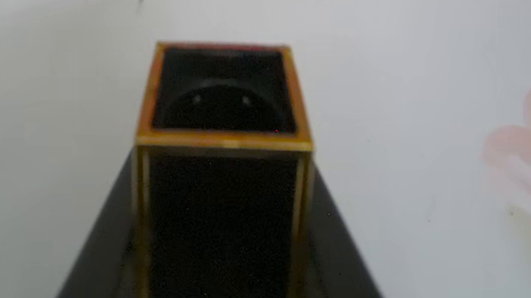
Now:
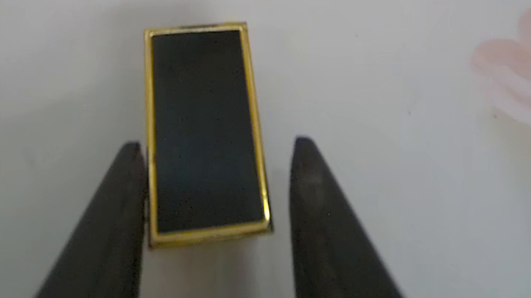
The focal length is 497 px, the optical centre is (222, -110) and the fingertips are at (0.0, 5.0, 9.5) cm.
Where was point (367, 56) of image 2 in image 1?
[383, 160]
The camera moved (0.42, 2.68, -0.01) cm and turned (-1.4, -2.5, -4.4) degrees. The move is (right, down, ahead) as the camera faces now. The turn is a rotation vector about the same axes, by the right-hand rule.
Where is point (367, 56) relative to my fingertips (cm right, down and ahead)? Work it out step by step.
Same point in image 1: (383, 160)
Lens distortion: small
Corrected for the turn = (383, 160) rotated by (1.4, 2.5, 4.4) degrees = (384, 161)
Disparity in y = 161 - 56 = 105 px
Pixels from centre = 161 - (-110) = 271 px
Depth = (focal length * move down - pixels from centre * move ahead) / disparity = (497 * 2.68 - 271 * (-0.01)) / 105 = (1331.96 - (-2.71)) / 105 = 1334.67 / 105 = 12.7 cm
Right of the camera: about 3.7 cm
Down from the camera: about 4.0 cm
Offset = (right, down, depth) - fingertips = (3.7, 4.0, 12.7) - (0.0, 5.0, 9.5) = (3.7, -1.0, 3.2) cm
Between the fingers? no
